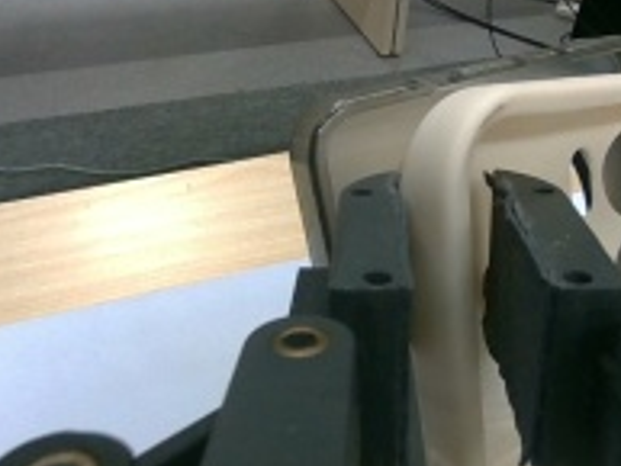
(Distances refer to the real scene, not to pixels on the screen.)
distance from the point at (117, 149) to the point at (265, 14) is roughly 0.71 m
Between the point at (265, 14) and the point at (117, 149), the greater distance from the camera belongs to the point at (265, 14).
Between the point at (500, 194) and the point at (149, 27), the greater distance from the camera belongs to the point at (149, 27).
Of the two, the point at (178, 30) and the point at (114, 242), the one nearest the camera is the point at (114, 242).
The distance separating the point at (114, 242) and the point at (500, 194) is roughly 0.26 m.
